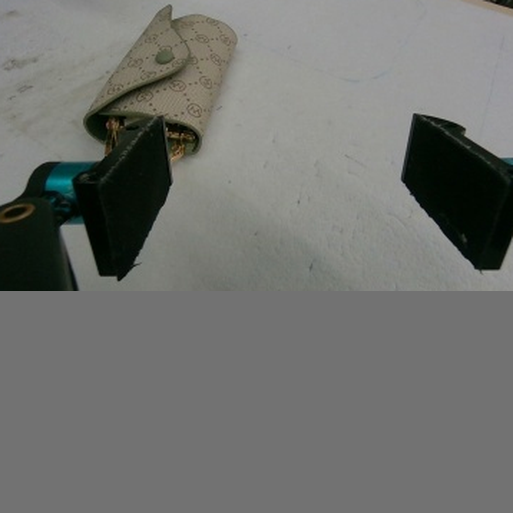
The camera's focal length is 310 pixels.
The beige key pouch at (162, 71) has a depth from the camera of 170 mm.
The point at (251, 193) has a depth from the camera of 158 mm.
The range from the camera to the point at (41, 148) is 171 mm.
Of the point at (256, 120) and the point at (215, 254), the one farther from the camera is the point at (256, 120).
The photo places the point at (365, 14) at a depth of 287 mm.
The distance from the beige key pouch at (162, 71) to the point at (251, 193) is 82 mm.
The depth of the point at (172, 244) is 140 mm.
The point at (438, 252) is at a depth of 142 mm.
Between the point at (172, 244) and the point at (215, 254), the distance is 20 mm.
